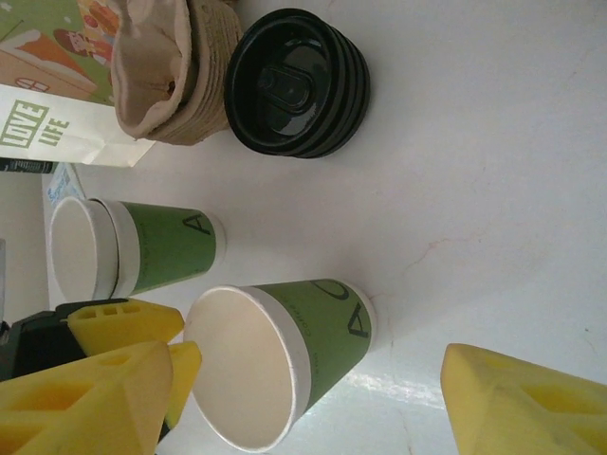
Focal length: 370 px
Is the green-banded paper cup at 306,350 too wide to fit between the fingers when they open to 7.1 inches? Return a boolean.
false

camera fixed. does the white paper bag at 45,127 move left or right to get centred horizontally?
right

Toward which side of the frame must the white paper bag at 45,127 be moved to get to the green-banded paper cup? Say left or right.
right

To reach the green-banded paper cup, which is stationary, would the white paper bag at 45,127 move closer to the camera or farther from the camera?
closer

